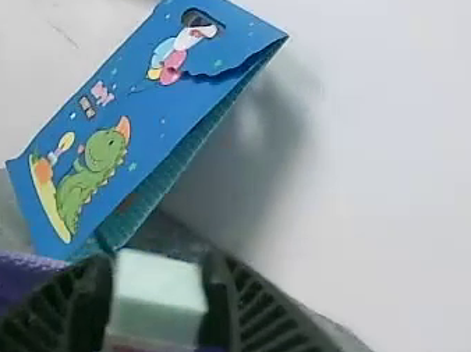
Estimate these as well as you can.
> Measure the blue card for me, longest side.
254 millimeters
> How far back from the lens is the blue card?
489 millimeters
